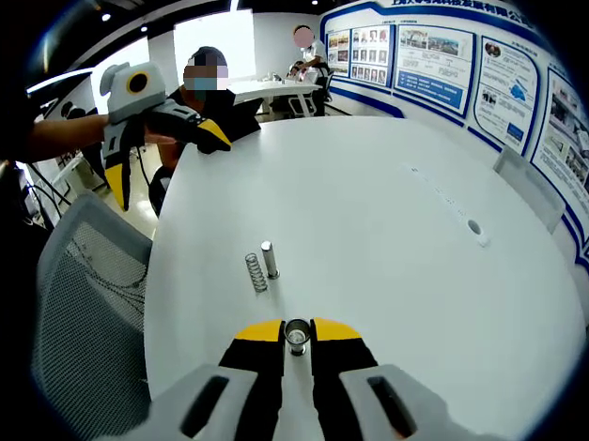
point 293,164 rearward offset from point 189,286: 8.3 inches.
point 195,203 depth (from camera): 13.9 inches.
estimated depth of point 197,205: 13.7 inches.
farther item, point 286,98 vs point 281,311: Point 286,98.
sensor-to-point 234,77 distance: 127.0 inches.
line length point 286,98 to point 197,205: 89.1 inches.
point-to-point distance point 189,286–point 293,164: 13.0 inches.
